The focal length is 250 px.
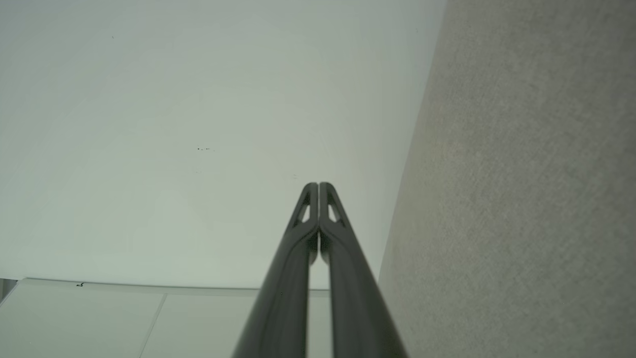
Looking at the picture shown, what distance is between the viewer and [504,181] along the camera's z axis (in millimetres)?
183

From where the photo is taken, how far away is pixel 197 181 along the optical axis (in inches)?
26.55

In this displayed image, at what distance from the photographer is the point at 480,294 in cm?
21.0

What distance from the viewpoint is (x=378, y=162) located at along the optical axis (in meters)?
0.661

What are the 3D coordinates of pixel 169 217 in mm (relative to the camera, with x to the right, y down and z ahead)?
(-452, 116, 742)

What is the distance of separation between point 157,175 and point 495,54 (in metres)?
0.758

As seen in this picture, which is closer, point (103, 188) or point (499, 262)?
point (499, 262)

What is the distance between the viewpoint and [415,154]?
1.177 ft

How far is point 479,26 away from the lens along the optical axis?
0.208 meters

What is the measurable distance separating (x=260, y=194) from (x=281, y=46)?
1.248ft

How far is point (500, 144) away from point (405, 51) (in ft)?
1.369

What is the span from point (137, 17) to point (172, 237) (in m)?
0.610

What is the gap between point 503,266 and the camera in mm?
185

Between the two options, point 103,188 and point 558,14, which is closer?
point 558,14

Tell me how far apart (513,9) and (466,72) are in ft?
0.201

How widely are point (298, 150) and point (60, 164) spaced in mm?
663

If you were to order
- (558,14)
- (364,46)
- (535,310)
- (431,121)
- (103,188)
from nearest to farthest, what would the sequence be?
(558,14)
(535,310)
(431,121)
(364,46)
(103,188)

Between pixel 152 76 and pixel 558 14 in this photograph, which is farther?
pixel 152 76

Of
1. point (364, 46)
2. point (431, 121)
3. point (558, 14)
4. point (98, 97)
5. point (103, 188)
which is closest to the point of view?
point (558, 14)

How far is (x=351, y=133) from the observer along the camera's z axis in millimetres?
634

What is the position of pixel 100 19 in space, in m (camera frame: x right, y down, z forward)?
(-0.460, -0.337, 0.487)

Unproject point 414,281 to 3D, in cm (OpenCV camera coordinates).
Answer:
(14.0, 14.9, 35.8)

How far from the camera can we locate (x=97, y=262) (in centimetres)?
84.4
